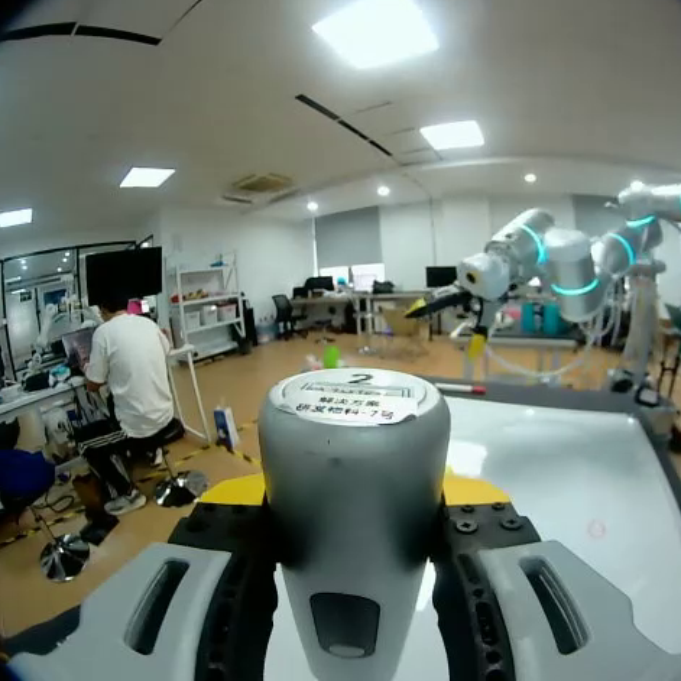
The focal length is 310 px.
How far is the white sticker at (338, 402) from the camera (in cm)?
7.6
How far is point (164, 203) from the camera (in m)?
3.62
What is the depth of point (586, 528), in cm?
26.1
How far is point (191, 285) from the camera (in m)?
4.26
